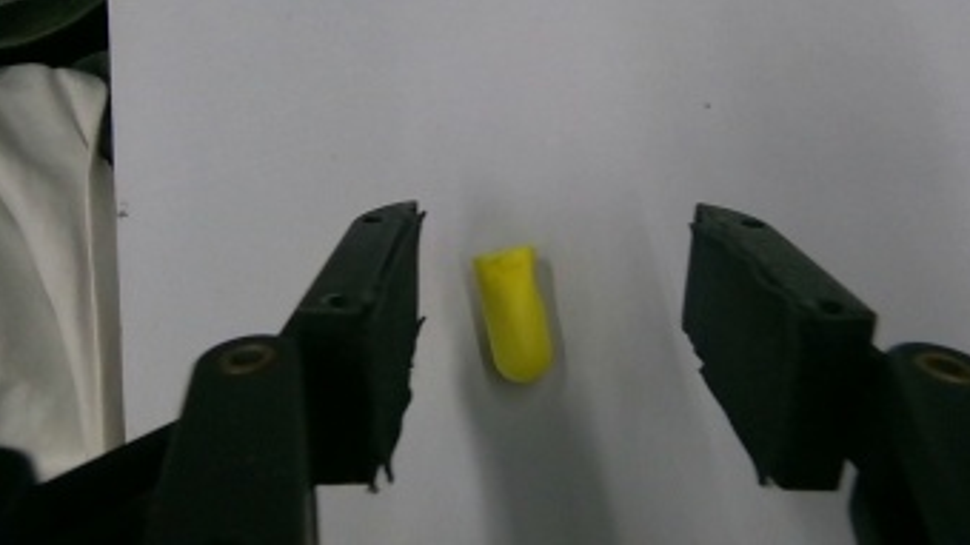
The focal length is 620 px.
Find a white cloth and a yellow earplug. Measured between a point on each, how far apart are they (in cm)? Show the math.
White cloth: pixel (4, 303), depth: about 21.7 cm
Yellow earplug: pixel (512, 303), depth: about 11.6 cm
Difference across the image: about 17.6 cm
Depth difference = 21.7 - 11.6 = 10.1 cm
Straight-line distance = sqrt(difference across the image^2 + depth difference^2) = sqrt(17.6^2 + 10.1^2) = 20.3 cm
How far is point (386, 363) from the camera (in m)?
0.075
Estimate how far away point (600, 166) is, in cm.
13.0
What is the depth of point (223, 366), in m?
0.063
